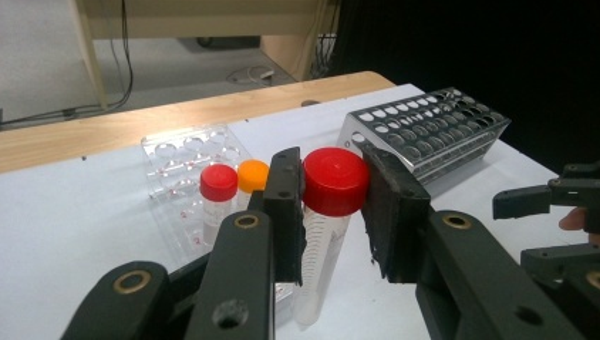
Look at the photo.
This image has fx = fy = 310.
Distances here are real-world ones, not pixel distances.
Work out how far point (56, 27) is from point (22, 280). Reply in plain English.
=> Best guess: 2.482 m.
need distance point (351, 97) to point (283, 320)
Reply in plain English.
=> Close to 0.415 m.
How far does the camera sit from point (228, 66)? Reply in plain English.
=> 2.055 m or so.
